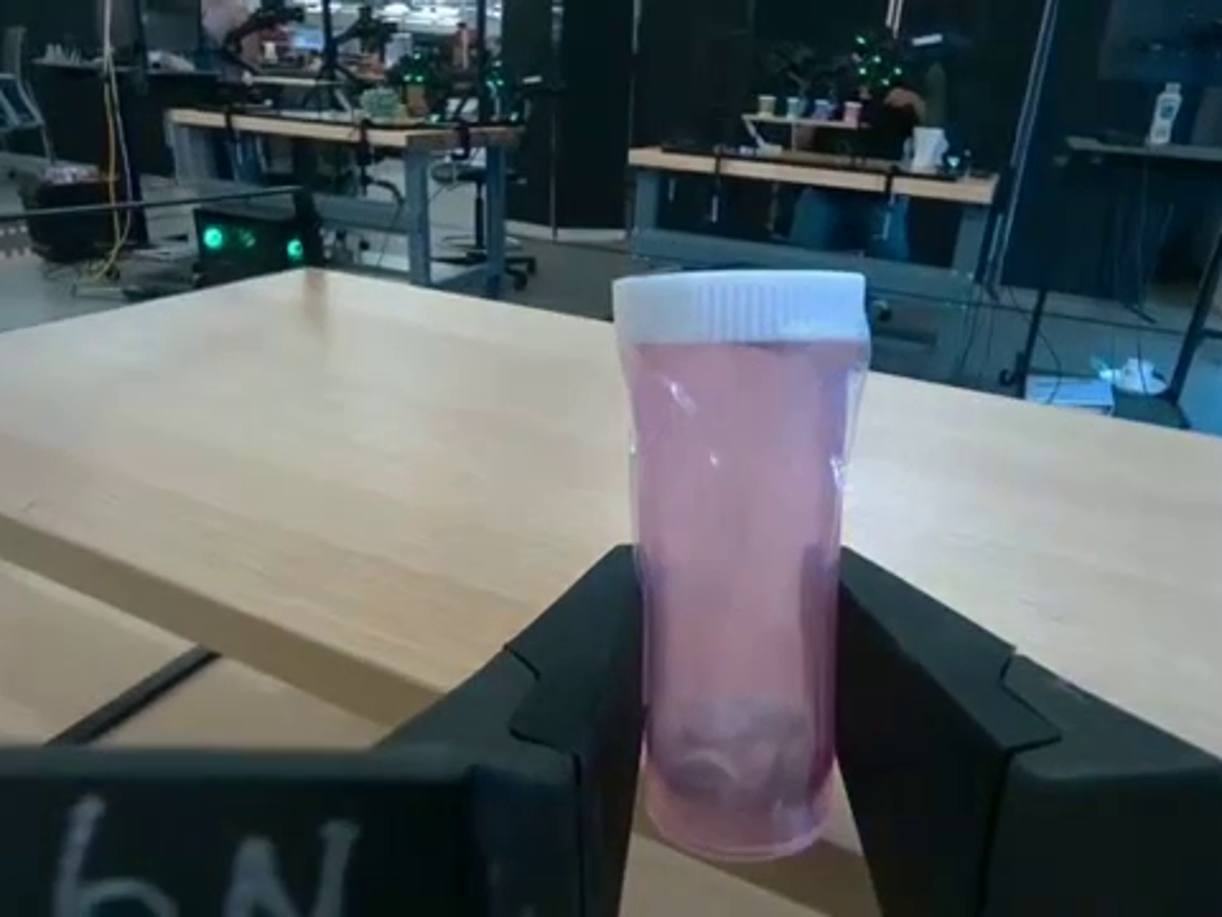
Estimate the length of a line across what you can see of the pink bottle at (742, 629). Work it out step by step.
Actual size ≈ 6.2 cm
Edges: (742, 271), (742, 859)
Size in pixels = 859 - 271 = 588 px
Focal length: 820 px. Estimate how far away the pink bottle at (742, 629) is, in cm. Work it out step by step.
Depth = focal length × actual size / size in pixels = 820 × 6.2 / 588 = 8.6 cm
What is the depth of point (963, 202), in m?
2.67
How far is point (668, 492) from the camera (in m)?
0.09
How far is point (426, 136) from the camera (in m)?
3.33
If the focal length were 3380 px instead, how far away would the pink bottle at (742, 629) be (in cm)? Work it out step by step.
Depth = focal length × actual size / size in pixels = 3380 × 6.2 / 588 = 35.6 cm
